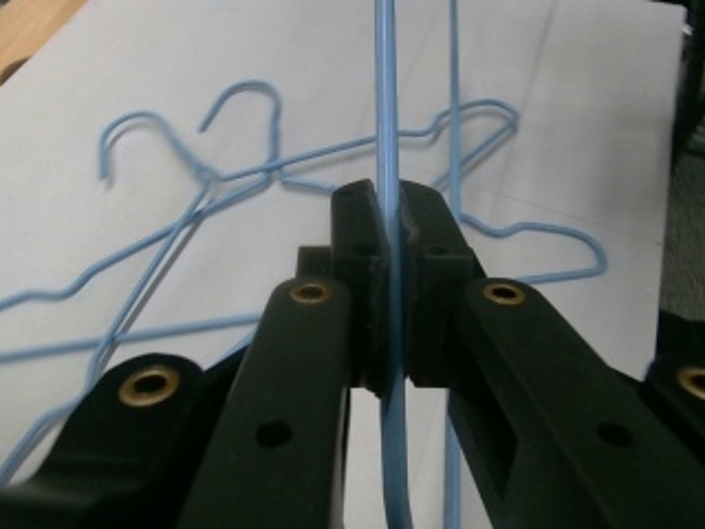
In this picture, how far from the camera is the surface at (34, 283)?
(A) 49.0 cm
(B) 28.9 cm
B
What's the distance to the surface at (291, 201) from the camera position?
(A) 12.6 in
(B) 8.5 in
A
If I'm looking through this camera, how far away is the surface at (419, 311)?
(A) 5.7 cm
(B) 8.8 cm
B
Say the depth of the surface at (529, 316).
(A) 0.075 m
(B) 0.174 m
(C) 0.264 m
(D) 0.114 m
A
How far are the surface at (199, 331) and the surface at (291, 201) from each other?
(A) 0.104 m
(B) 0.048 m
A
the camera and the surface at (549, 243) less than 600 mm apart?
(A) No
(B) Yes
B
